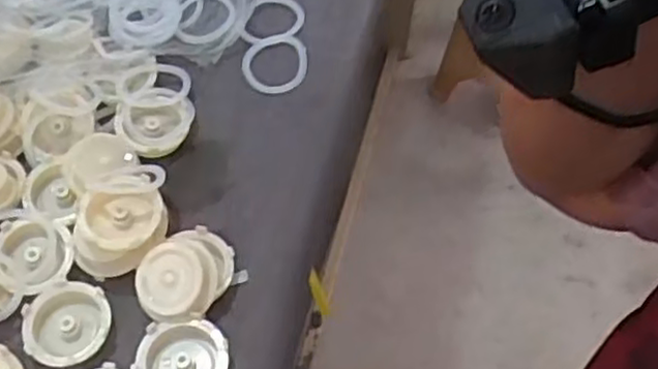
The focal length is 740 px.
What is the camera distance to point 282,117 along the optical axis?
60.5 centimetres

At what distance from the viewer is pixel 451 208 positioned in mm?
1390

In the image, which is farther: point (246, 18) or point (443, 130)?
point (443, 130)

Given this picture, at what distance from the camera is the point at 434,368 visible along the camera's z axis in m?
1.23

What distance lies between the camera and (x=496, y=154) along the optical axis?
57.57 inches

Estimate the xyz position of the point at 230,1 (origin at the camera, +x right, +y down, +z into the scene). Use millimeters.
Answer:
(-90, -166, 659)

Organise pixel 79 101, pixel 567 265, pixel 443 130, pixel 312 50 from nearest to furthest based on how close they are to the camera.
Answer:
pixel 79 101 → pixel 312 50 → pixel 567 265 → pixel 443 130

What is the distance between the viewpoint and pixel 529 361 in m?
1.24

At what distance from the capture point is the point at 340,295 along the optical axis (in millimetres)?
1299

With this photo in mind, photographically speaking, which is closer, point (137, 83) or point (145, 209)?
point (145, 209)

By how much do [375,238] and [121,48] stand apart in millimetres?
776

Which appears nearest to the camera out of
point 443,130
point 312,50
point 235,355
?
point 235,355

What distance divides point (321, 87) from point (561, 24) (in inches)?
15.88

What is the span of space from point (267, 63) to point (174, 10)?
0.10 m

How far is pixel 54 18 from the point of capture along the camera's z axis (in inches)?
24.73

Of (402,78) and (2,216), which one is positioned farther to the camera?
(402,78)

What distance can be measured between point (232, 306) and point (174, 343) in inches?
1.87

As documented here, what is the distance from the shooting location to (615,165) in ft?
1.22

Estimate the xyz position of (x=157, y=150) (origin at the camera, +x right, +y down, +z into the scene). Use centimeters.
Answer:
(-13.4, -2.7, 56.5)

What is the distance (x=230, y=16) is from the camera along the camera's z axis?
2.158ft

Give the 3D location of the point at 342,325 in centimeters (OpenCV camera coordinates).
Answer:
(2.2, 24.5, 130.1)

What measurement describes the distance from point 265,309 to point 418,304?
0.90 meters

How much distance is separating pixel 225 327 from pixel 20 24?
1.061ft
